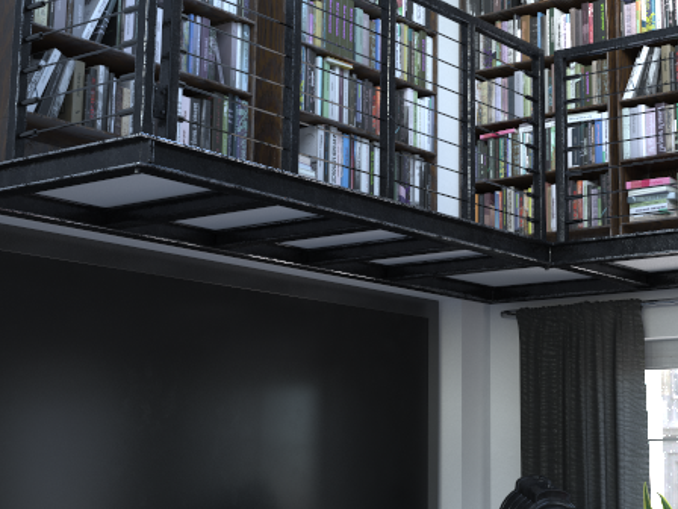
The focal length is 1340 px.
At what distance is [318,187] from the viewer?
443 cm

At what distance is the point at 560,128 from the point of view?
5566 millimetres

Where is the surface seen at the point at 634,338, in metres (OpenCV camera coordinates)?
(1.37, 0.39, 6.14)

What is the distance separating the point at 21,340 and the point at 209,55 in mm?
1232

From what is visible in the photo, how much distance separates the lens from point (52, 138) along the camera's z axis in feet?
15.3

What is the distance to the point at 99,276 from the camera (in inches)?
198

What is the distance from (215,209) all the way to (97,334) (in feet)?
2.70

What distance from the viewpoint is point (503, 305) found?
6.75 m

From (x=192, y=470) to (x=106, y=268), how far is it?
2.86 feet

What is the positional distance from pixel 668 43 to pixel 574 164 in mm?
717

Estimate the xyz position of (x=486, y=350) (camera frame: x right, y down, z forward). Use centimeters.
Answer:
(75, 49, 674)

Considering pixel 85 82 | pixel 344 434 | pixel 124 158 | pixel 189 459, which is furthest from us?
pixel 344 434

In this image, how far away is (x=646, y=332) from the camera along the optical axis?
6.21 metres

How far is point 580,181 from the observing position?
624cm

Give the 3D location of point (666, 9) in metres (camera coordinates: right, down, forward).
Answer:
(1.51, -1.13, 6.07)

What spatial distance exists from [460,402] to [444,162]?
46.3 inches

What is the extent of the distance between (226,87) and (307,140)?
57 centimetres

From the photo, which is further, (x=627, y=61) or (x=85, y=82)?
(x=627, y=61)

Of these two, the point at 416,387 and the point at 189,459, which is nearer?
the point at 189,459

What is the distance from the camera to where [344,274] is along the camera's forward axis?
584 cm

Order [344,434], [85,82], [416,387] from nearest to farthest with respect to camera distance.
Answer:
1. [85,82]
2. [344,434]
3. [416,387]

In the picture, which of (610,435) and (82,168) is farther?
(610,435)

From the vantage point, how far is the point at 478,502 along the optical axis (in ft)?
21.6
